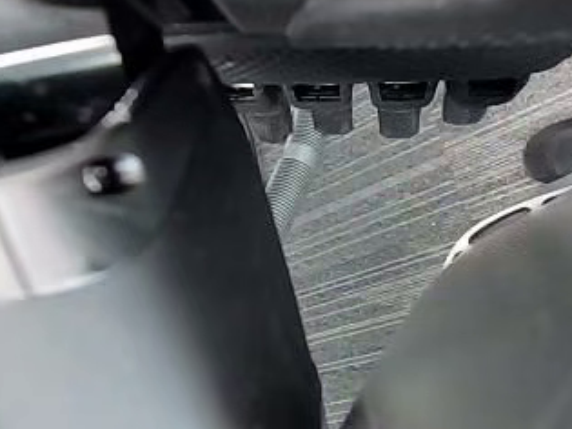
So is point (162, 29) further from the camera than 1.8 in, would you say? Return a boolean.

True

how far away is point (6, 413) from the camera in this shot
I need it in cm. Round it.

~5 cm

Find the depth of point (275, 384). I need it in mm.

~64 mm

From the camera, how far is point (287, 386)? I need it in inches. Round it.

~3 in

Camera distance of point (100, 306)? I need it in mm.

~50 mm

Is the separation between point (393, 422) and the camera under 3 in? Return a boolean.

True

